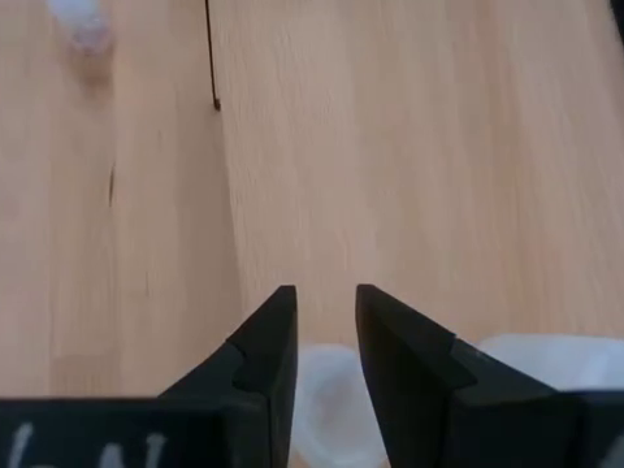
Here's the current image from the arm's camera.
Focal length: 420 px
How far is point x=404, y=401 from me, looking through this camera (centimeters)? Approximately 7.8 centimeters.
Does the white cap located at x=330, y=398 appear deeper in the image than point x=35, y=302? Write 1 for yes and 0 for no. 0
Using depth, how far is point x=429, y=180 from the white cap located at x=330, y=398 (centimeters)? Approximately 10.3 centimeters.
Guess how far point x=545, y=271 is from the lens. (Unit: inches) Approximately 7.5 inches.
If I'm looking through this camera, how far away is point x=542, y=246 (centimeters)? Approximately 19.3 centimeters.
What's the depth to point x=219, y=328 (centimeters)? Approximately 30.5 centimeters.
